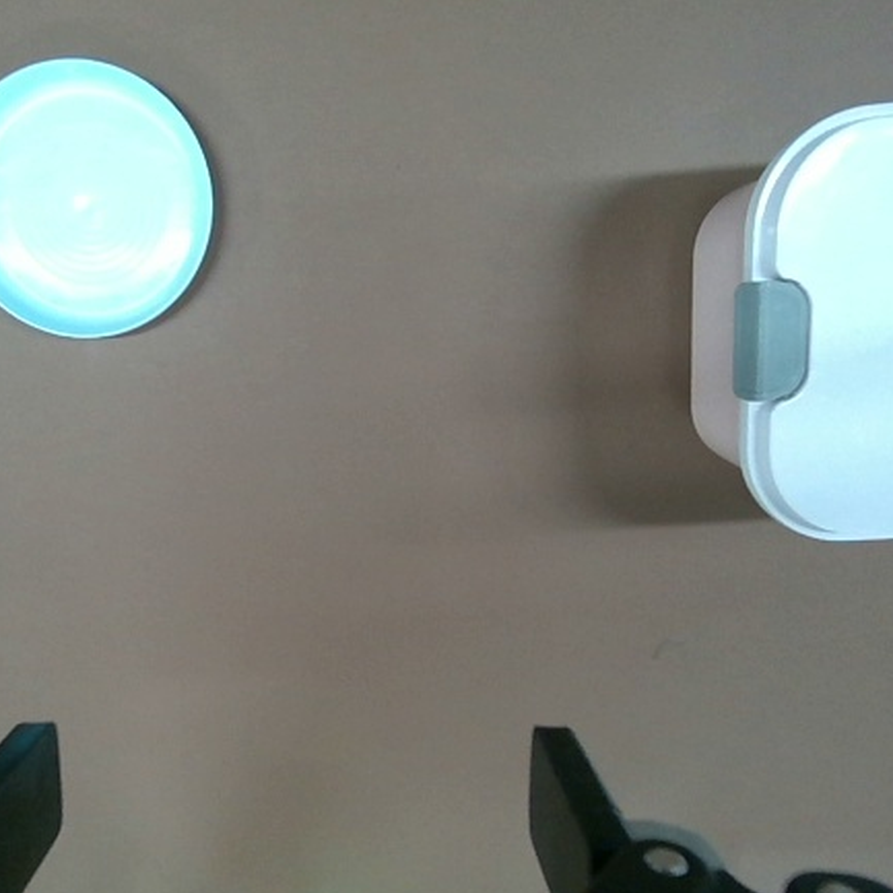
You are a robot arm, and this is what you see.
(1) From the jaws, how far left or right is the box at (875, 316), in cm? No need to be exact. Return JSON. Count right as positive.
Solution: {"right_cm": 30}
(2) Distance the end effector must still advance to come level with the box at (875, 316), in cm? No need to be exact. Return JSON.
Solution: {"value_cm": 28}
